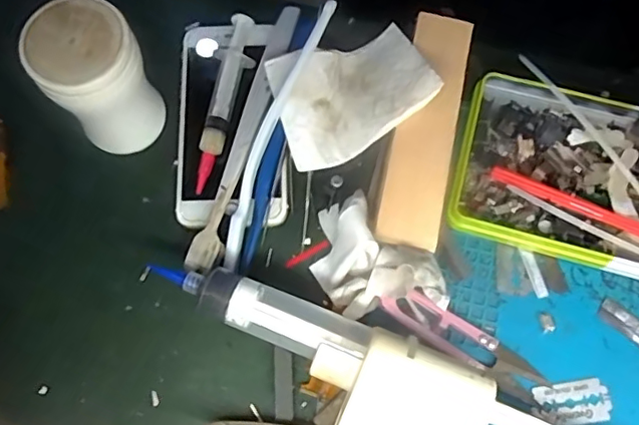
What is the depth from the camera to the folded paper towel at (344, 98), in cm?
33.5
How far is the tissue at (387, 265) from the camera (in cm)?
30.7
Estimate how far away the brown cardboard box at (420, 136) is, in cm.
33.4
